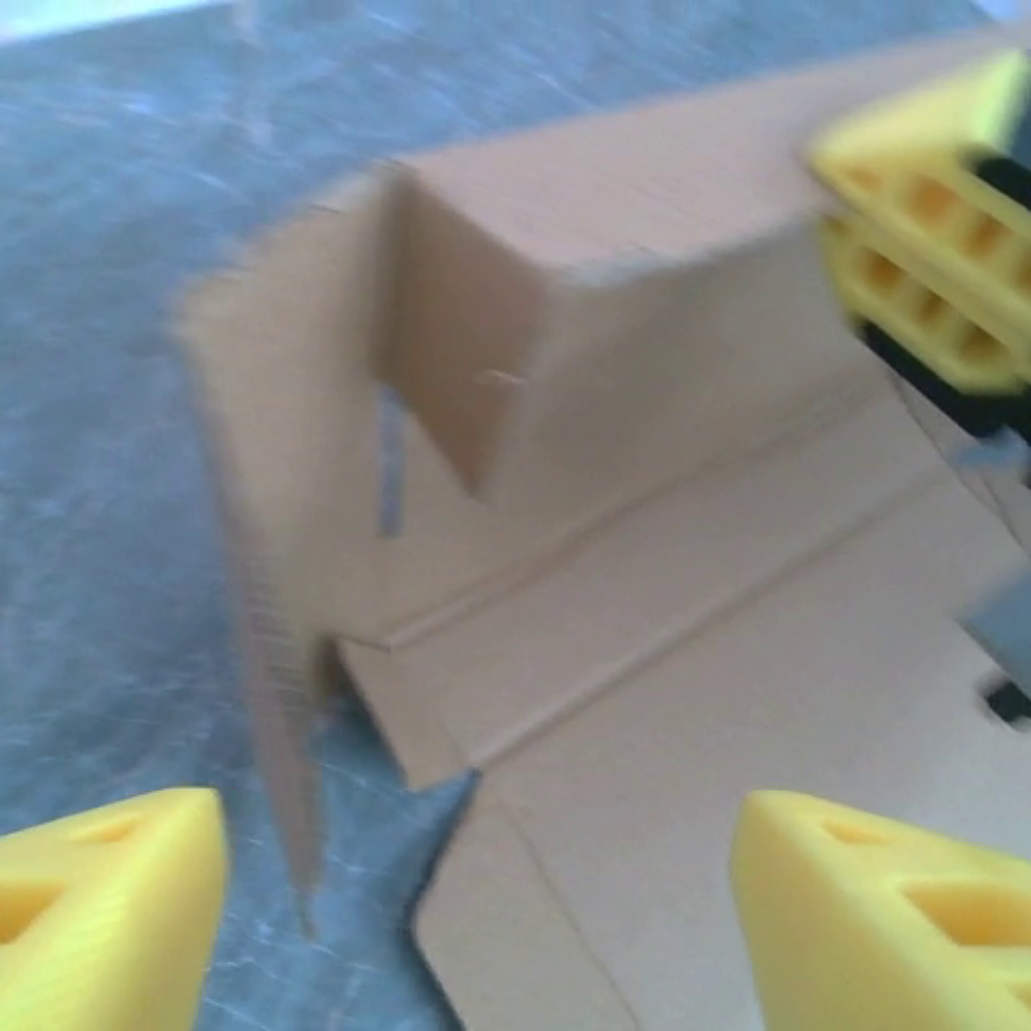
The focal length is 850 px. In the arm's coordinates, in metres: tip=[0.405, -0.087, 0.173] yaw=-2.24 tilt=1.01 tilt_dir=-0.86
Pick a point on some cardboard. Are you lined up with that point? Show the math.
Cardboard: at (671, 585)
Spot straight below the gripper: (307, 937)
Gap right in the image ≈ 0.121 m
Gap up in the image ≈ 0.119 m
Image right, in the arm's axes = (cos(yaw), sin(yaw)) = (cos(-2.24), sin(-2.24)) = (-0.620, -0.784)
Image up, in the arm's axes = (-sin(yaw), cos(yaw)) = (0.784, -0.620)
Move = gap right * image right + gap up * image up = 0.121 * (-0.620, -0.784) + 0.119 * (0.784, -0.620) = (0.018, -0.169) m
New position = tip + move = (0.405, -0.087) + (0.018, -0.169) = (0.423, -0.256) m
Length of the move = sqrt(0.018^2 + (-0.169)^2) = 0.170 m
Lined up (within 0.02 m)? 0.170 >= 0.02, so no
